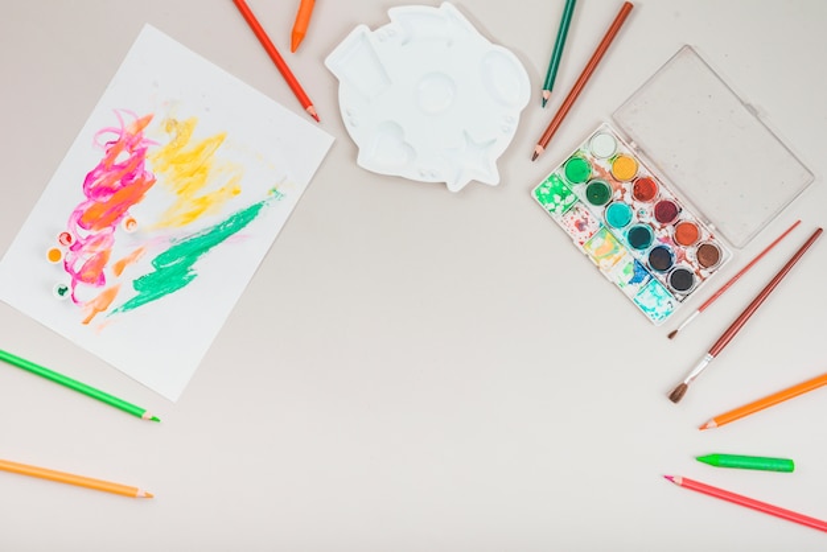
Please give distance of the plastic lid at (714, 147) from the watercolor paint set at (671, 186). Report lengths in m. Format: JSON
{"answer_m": 0.054}
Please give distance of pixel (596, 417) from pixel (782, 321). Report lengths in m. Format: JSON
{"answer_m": 0.200}
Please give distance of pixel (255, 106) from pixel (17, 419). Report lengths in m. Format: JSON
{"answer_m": 0.371}
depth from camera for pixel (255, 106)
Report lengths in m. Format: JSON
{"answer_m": 1.072}
